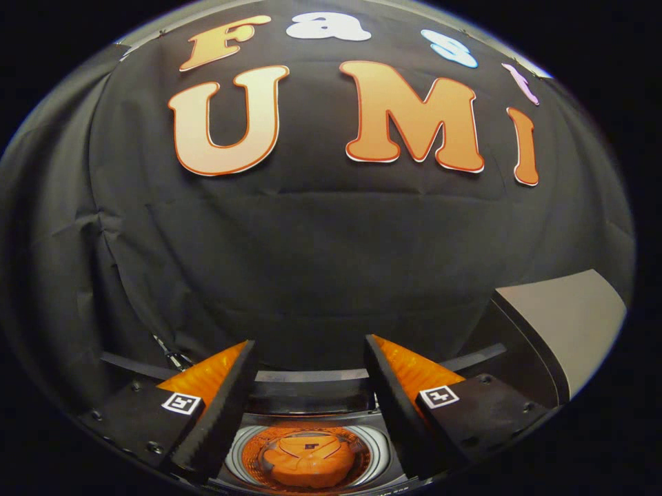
How far away does pixel column 183, row 176 sit from the point where this was shot in inches? No need to be exact. Answer in a sentence.

The distance from the camera to pixel column 183, row 176 comes out to 18 inches.

Find the distance between pixel column 322, row 197 and the camera. I need it in inches. No need to be exact. Answer in a sentence.

From the viewpoint of this photo, pixel column 322, row 197 is 19 inches away.

How much distance separates the camera from pixel column 332, row 187 in inches? No need to be exact. Answer in a sentence.

The range from the camera to pixel column 332, row 187 is 19 inches.

